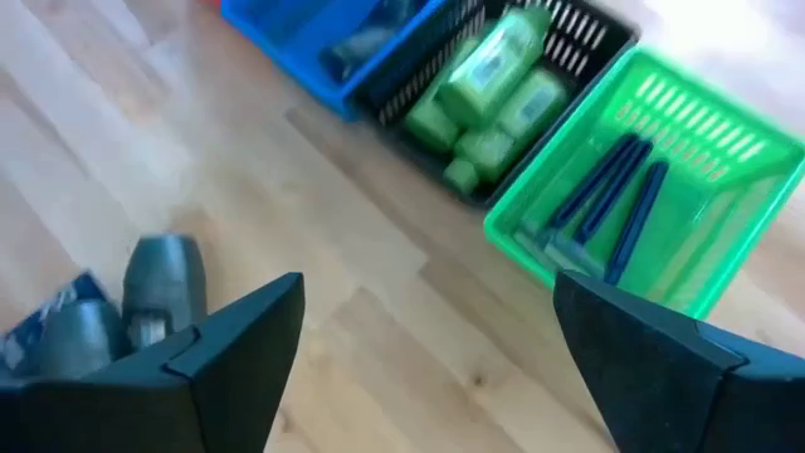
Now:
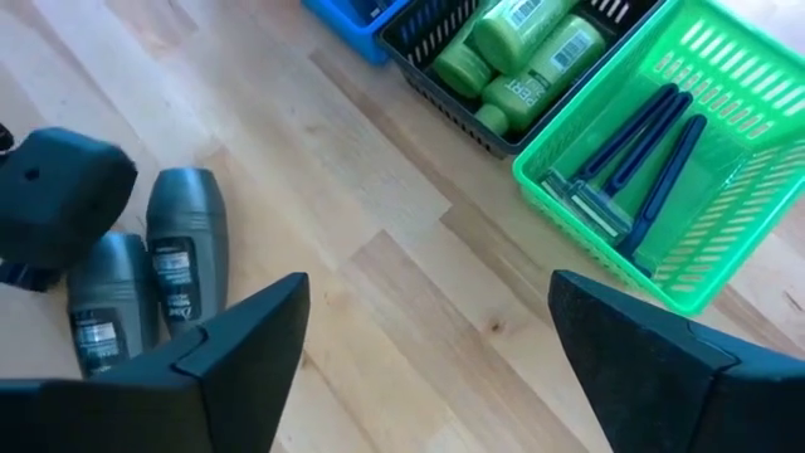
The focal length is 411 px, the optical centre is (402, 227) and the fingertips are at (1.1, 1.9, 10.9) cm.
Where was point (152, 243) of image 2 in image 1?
[128, 312]
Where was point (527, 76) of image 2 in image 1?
[495, 130]
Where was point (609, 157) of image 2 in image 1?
[579, 205]
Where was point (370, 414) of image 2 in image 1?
out of view
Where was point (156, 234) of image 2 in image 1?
[132, 304]
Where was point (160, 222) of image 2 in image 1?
[137, 291]
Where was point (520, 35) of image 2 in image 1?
[484, 94]
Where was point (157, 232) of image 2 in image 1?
[134, 302]
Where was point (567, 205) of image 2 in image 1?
[539, 256]
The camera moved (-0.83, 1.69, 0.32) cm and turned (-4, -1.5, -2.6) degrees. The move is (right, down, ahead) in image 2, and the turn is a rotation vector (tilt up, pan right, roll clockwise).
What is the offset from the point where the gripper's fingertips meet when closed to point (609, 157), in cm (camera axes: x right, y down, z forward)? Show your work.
Match in image 1: (579, 205)
Lens distortion: small
Corrected for the turn = (579, 205) rotated by (4, 1.5, 2.6) degrees = (594, 184)
Parallax in y = 184 − 157 = 27 px
Pixels from centre = 184 − 227 = -43 px
Depth = (focal length × move down − pixels from centre × move ahead) ÷ parallax = (411 × 1.69 − (-43) × 0.32) ÷ 27 = (694.59 − (-13.76)) ÷ 27 = 708.35 ÷ 27 = 26.2 cm
Right of the camera ≈ 13.3 cm
Down from the camera ≈ -4.5 cm
Offset = (right, down, depth) − fingertips = (13.3, -4.5, 26.2) − (1.1, 1.9, 10.9) = (12.2, -6.4, 15.3) cm
If I closed now, would that point be between the fingertips? no
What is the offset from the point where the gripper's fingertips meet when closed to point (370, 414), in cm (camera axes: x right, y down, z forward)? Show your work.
Match in image 1: out of view, so can't triangulate
Estimated depth ≈ 24.5 cm
Right of the camera = (x − centre x) × depth ÷ focal length = (370 − 402) × 24.5 ÷ 411 = -1.9 cm
Down from the camera = (y − centre y) × depth ÷ focal length = (414 − 227) × 24.5 ÷ 411 = 11.1 cm
Offset = (right, down, depth) − fingertips = (-1.9, 11.1, 24.5) − (1.1, 1.9, 10.9) = (-3.0, 9.2, 13.6) cm
If I closed now, would that point be between the fingertips? no
